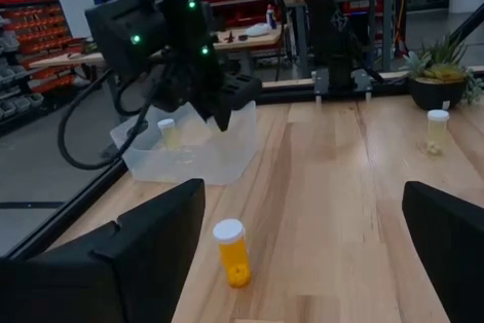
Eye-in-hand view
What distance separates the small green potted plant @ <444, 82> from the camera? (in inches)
23.0in.
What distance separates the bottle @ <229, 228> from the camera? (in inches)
11.3in.
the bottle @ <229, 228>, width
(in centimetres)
2.2cm.
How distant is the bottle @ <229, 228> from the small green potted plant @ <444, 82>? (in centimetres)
48.1cm.
